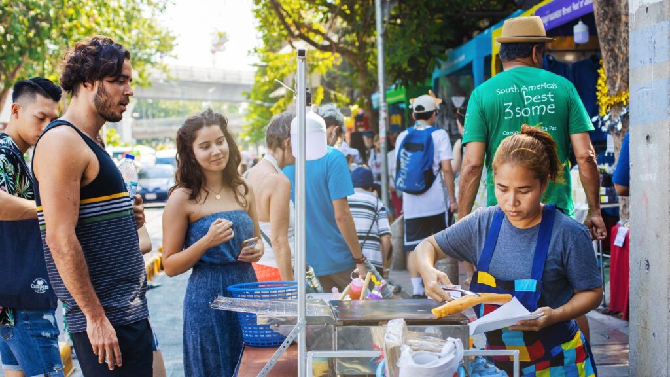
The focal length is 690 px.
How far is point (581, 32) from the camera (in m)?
7.98
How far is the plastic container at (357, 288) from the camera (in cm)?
347.5
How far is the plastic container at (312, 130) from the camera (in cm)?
322.4
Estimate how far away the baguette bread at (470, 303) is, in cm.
242.2
